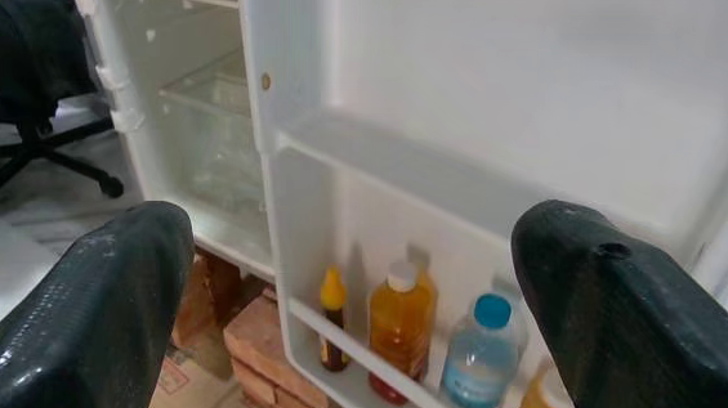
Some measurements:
Prompt: how wide would u say the blue cap at x=492, y=312 is
Give it in cm.
Response: 2.9

Prompt: Find the distance between the blue cap at x=492, y=312 and the orange juice bottle. Give it in cm.
Response: 10.6

Prompt: Between the blue cap at x=492, y=312 and the yellow cap at x=333, y=292, which is nearer the lens?
Response: blue cap

